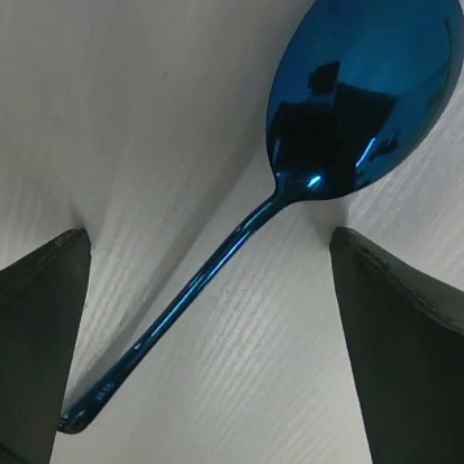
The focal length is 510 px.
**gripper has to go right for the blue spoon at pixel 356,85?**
Yep.

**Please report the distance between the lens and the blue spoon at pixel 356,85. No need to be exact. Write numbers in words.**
Eleven centimetres.

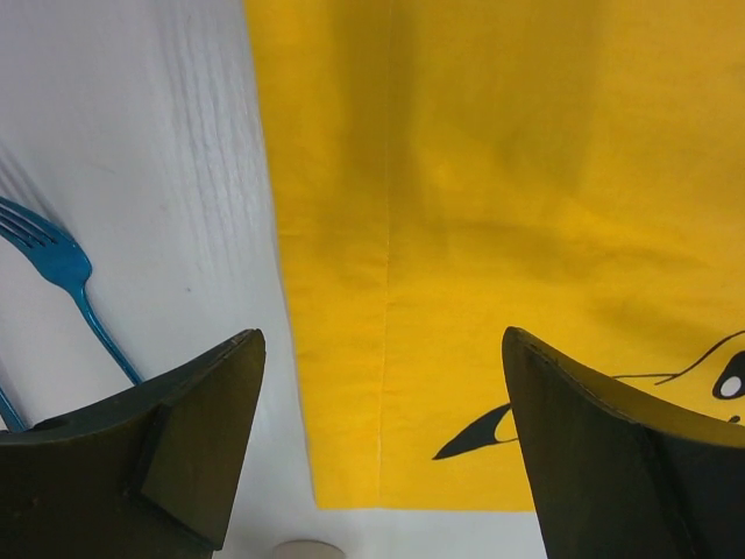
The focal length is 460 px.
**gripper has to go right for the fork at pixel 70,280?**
Nope.

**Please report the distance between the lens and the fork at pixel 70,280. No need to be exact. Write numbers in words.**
Twenty centimetres.

